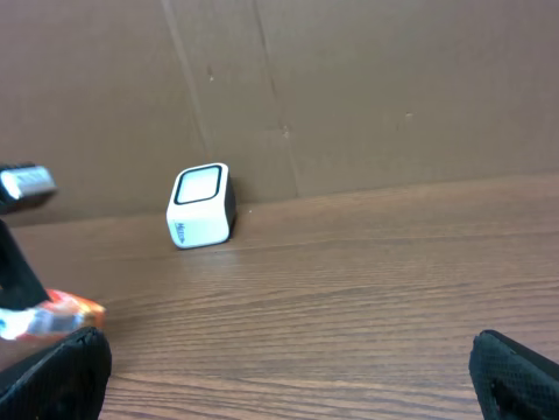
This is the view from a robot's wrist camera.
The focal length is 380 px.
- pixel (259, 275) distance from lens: 46.6 cm
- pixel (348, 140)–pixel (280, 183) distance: 14.2 cm
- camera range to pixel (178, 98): 63.8 cm
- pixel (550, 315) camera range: 31.0 cm
